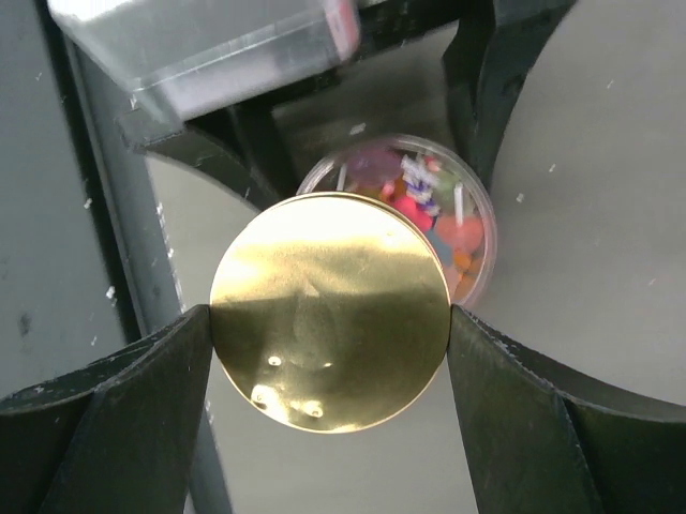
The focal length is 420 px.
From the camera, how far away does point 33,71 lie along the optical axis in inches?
9.00

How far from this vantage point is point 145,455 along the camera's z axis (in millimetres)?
93

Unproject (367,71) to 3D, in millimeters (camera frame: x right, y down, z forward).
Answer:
(12, -96, 212)

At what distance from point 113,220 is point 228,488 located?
0.592 feet

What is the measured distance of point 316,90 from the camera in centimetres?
19.3

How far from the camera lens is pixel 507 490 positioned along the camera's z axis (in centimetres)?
9.5

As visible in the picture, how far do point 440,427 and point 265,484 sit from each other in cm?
11.3

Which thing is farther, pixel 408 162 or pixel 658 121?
pixel 658 121

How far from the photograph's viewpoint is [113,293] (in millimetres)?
248

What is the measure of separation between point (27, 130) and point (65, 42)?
5.4 centimetres

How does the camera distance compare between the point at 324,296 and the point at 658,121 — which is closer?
the point at 324,296

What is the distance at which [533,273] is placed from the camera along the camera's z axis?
0.219 meters

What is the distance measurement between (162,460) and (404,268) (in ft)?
0.286

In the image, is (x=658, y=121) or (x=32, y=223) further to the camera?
(x=32, y=223)

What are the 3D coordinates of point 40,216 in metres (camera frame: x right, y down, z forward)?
(-0.176, -0.025, 0.241)

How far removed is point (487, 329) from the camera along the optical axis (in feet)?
0.390

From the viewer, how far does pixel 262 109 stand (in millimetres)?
190

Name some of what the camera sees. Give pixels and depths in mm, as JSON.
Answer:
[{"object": "gold lid", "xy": [322, 268], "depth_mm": 139}]
